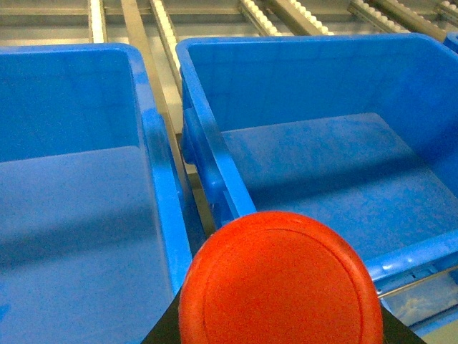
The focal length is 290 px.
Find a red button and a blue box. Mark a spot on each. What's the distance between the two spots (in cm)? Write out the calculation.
Red button: pixel (275, 279), depth ≈ 6.3 cm
Blue box: pixel (333, 130), depth ≈ 53.4 cm
Gap in the image plane ≈ 20.5 cm
Depth gap = 53.4 − 6.3 = 47.1 cm
Total distance = √(gap in the image plane² + depth gap²) = √(20.5² + 47.1²) = 51.4 cm
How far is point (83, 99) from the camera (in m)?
0.355
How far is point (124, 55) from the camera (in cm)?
32.6
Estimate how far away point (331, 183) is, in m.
0.463
